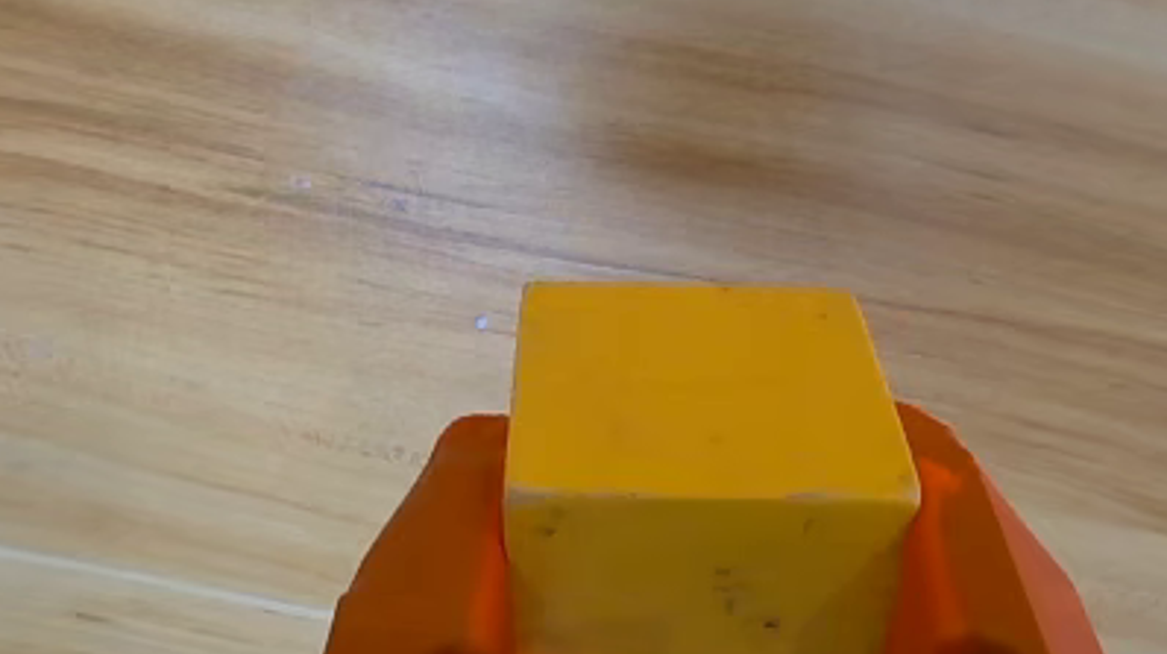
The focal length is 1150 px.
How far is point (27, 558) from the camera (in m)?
0.261
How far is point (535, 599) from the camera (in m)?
0.119
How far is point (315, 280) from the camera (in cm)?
23.0
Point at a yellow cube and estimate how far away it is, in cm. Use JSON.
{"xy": [705, 479], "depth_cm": 11.3}
